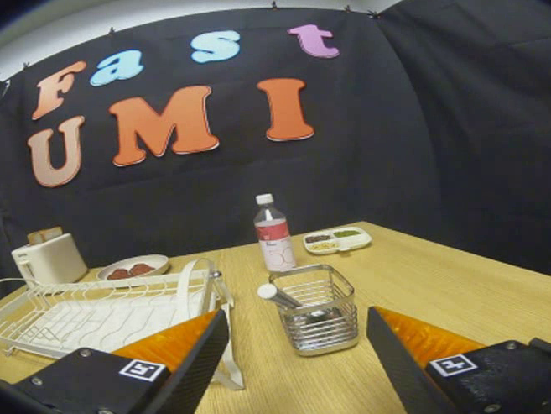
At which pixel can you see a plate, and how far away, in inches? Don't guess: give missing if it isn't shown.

(134, 268), 25.2 in

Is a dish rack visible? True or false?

True.

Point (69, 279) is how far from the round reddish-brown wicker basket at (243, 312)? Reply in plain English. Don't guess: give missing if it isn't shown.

missing

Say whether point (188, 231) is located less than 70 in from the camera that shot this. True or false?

True.

